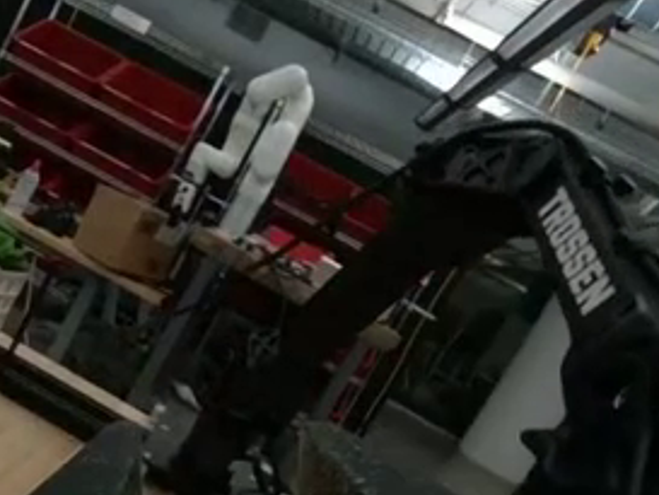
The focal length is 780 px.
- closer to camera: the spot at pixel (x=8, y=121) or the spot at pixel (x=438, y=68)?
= spot at pixel (x=8, y=121)
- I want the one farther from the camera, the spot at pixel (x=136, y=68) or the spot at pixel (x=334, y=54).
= spot at pixel (x=334, y=54)
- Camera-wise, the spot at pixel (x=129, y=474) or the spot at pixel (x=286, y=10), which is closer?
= spot at pixel (x=129, y=474)
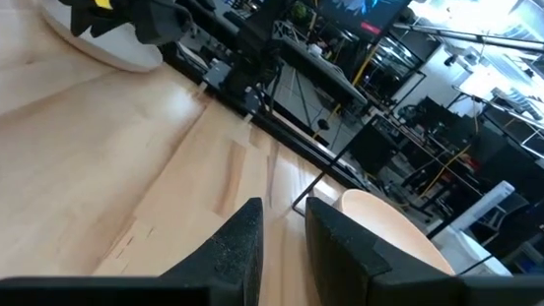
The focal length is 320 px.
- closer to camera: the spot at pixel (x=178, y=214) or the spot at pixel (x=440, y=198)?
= spot at pixel (x=178, y=214)
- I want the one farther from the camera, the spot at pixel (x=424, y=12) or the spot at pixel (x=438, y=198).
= spot at pixel (x=424, y=12)
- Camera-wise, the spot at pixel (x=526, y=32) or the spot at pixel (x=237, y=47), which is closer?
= spot at pixel (x=237, y=47)
